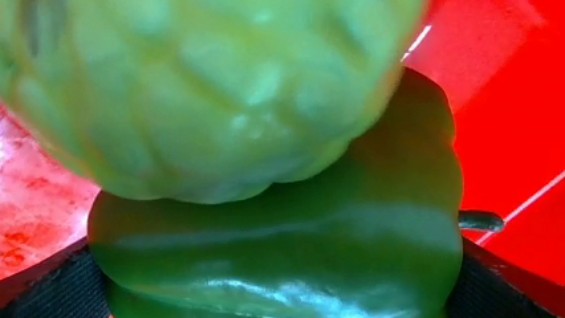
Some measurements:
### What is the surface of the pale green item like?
It is bumpy, with rounded, scale-like segments separated by shallow grooves.

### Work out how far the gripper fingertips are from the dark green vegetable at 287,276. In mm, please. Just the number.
49

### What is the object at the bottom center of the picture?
A green bell pepper

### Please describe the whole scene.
A shiny dark green pepper with a short stem lies on its side, partly covered by a bumpy pale green item above it. Behind them is a bright red surface with thin pale lines, and a blotchy pinkish-red area is on the left. Dark, ridged pieces that look like gripper parts show at the lower corners.

